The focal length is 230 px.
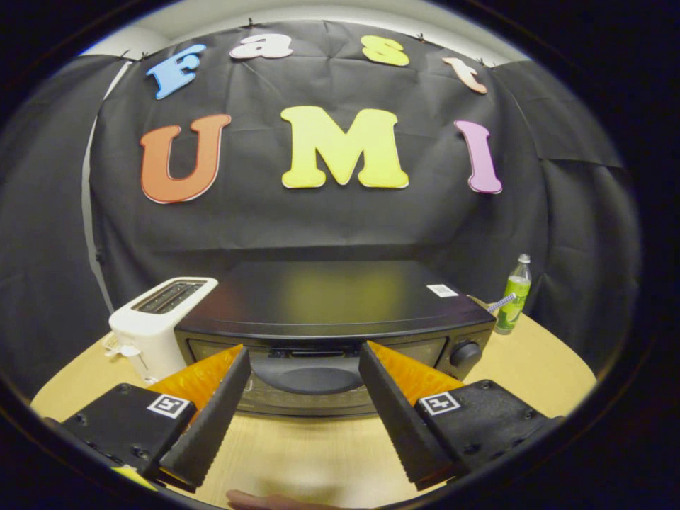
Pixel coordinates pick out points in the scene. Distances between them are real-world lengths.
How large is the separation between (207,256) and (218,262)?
0.116 ft

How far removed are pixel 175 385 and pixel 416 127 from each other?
83.7 cm

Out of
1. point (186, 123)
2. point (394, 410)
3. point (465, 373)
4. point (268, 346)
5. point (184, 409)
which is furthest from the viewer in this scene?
point (186, 123)

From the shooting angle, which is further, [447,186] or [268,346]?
[447,186]

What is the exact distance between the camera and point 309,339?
0.176 m

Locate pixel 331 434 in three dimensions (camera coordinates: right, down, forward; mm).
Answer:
(1, 272, 219)

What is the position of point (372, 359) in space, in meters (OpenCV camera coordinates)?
(0.022, 0.070, 0.124)

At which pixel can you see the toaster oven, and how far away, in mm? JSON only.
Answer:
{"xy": [336, 311], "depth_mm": 226}

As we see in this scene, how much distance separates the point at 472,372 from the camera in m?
0.327

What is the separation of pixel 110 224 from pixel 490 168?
129.3 cm

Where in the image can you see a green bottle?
[515, 296]

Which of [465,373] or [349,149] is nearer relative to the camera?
[465,373]

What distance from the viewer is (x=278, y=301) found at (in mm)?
244

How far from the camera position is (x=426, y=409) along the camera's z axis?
63mm

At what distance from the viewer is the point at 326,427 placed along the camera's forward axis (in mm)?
232

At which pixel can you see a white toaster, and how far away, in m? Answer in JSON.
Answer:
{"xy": [157, 322], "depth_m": 0.211}

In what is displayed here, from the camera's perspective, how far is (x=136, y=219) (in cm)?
49.2

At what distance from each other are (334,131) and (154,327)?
66.8 cm

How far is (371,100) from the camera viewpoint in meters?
0.595

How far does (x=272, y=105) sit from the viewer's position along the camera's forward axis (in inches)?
21.30
